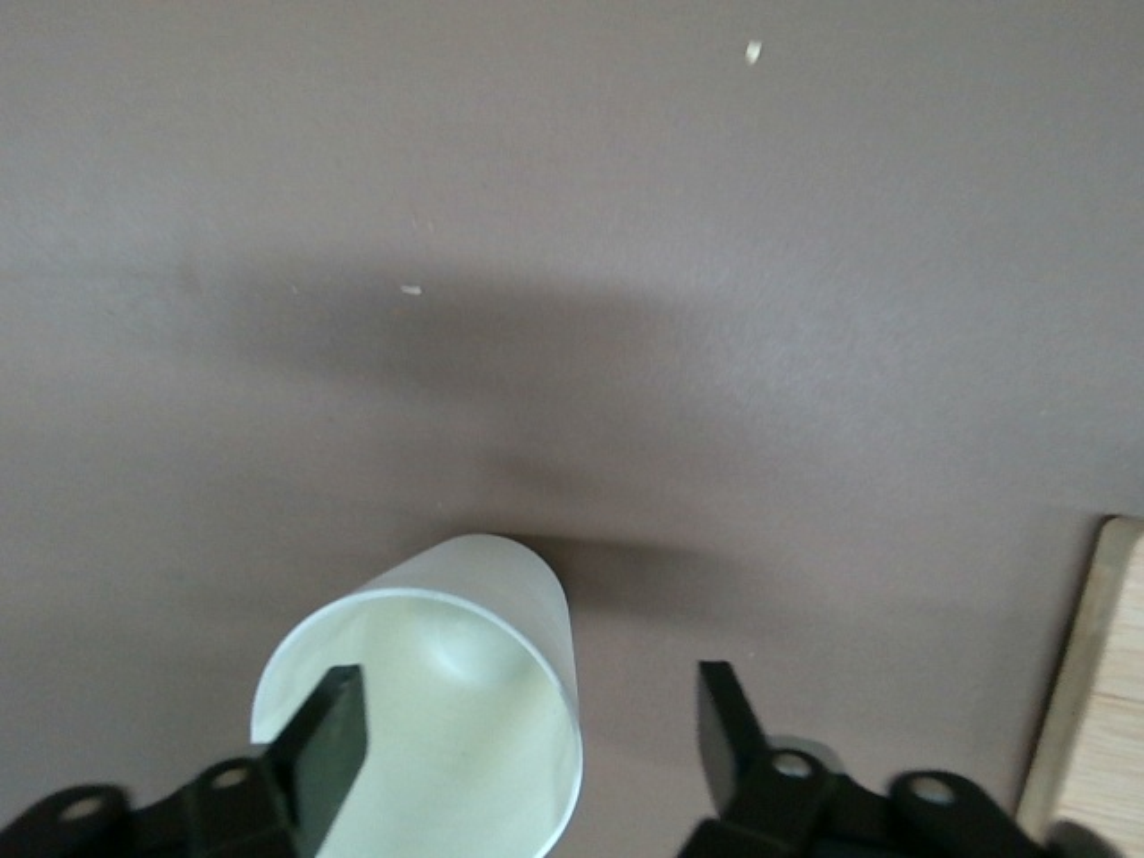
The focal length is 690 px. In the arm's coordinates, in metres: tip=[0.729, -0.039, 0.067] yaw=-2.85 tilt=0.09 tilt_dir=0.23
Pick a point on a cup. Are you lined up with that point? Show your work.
Cup: pixel (458, 635)
Where the gripper would land: (553, 607)
Error right in the image ≈ -0.035 m
Error up in the image ≈ -0.017 m
Image right, in the arm's axes = (cos(yaw), sin(yaw)) = (cos(-2.85), sin(-2.85)) = (-0.958, -0.287)
Image up, in the arm's axes = (-sin(yaw), cos(yaw)) = (0.287, -0.958)
Move = error right × image right + error up × image up = -0.035 × (-0.958, -0.287) + (-0.017) × (0.287, -0.958) = (0.029, 0.026) m
New position = tip + move = (0.729, -0.039) + (0.029, 0.026) = (0.758, -0.013) m
Length of the move = √(0.029² + 0.026²) = 0.039 m
Lined up (within 0.02 m)? 0.039 ≥ 0.02, so no
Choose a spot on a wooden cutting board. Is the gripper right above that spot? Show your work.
Wooden cutting board: pixel (1085, 776)
Where the gripper would land: (553, 607)
Error right in the image ≈ 0.163 m
Error up in the image ≈ -0.054 m
Image right, in the arm's axes = (cos(yaw), sin(yaw)) = (cos(-2.85), sin(-2.85)) = (-0.958, -0.287)
Image up, in the arm's axes = (-sin(yaw), cos(yaw)) = (0.287, -0.958)
Move = error right × image right + error up × image up = 0.163 × (-0.958, -0.287) + (-0.054) × (0.287, -0.958) = (-0.172, 0.005) m
New position = tip + move = (0.729, -0.039) + (-0.172, 0.005) = (0.557, -0.034) m
Length of the move = √((-0.172)² + 0.005²) = 0.172 m
Lined up (within 0.02 m)? 0.172 ≥ 0.02, so no
